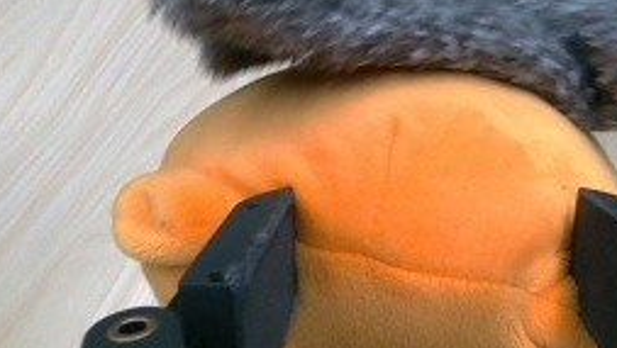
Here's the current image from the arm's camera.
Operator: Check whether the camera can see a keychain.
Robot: no
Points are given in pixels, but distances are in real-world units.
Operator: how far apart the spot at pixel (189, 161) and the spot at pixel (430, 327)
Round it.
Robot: approx. 6 centimeters
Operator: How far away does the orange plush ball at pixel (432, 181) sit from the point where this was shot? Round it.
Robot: approx. 9 centimeters
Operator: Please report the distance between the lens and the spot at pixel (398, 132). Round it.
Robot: approx. 9 centimeters
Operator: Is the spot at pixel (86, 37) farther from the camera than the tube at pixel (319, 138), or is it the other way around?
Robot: not in this picture
